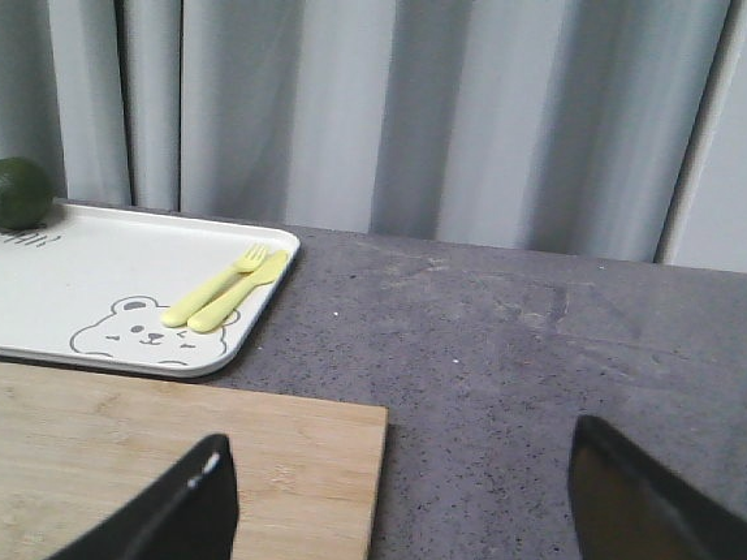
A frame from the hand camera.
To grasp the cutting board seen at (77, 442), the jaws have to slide left.
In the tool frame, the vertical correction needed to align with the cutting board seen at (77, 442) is 14 cm down.
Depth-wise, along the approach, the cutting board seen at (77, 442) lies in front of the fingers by 22 cm.
